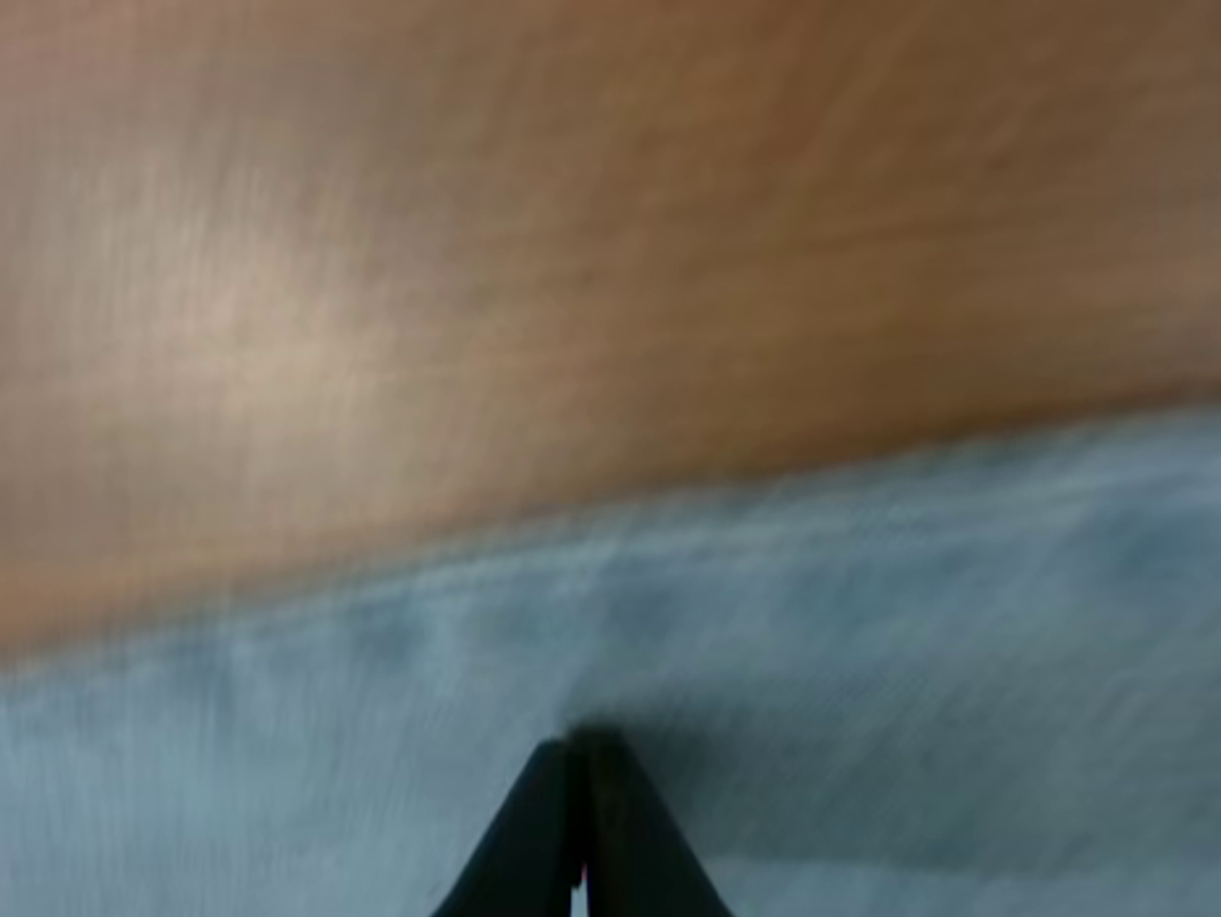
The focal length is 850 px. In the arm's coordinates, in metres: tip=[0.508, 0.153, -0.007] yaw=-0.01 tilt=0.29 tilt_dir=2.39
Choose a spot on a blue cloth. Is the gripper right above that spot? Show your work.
Blue cloth: at (1007, 679)
Where the gripper would land: (589, 764)
Gap right in the picture ≈ 0.042 m
Gap up in the picture ≈ 0.016 m
Picture right, in the arm's axes = (cos(yaw), sin(yaw)) = (cos(-0.01), sin(-0.01)) = (1.000, -0.010)
Picture up, in the arm's axes = (-sin(yaw), cos(yaw)) = (0.010, 1.000)
Move = gap right · picture right + gap up · picture up = 0.042 · (1.000, -0.010) + 0.016 · (0.010, 1.000) = (0.042, 0.016) m
Target = tip + move = (0.508, 0.153) + (0.042, 0.016) = (0.550, 0.169) m
Distance to move = √(0.042² + 0.016²) = 0.045 m
Lined up (within 0.02 m)? 0.045 ≥ 0.02, so no
